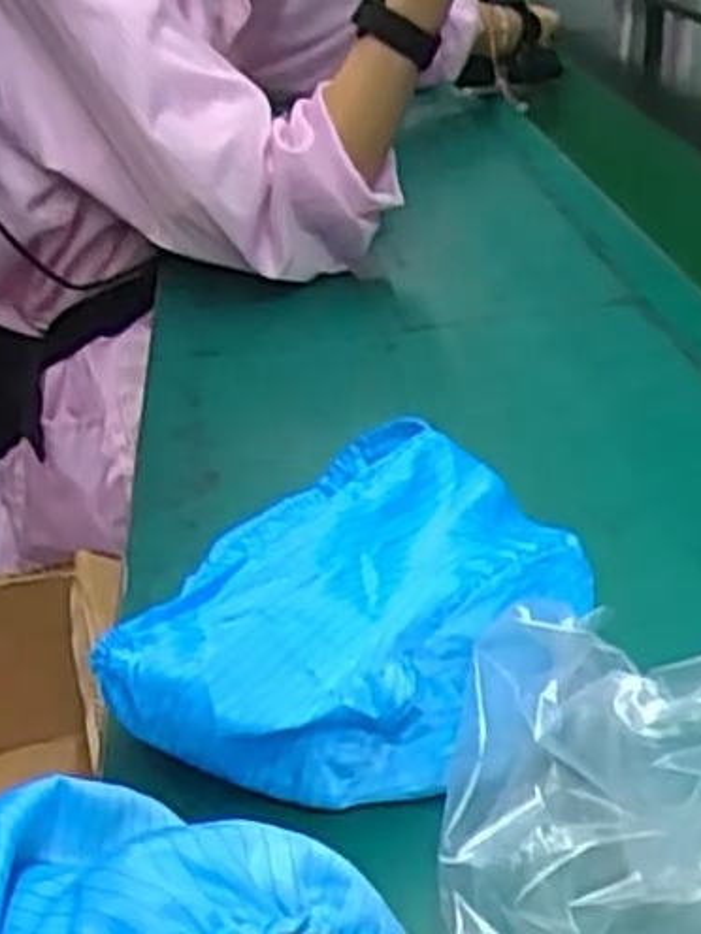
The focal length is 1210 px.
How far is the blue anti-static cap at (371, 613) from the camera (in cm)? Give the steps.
Endpoints: (482, 462), (220, 779)
Physical size ≈ 17.3 cm
Apparent size = √((482 - 220)² + (779 - 462)²) = 411 px
Distance = focal length · physical size / apparent size = 1210 · 17.3 / 411 = 50.9 cm
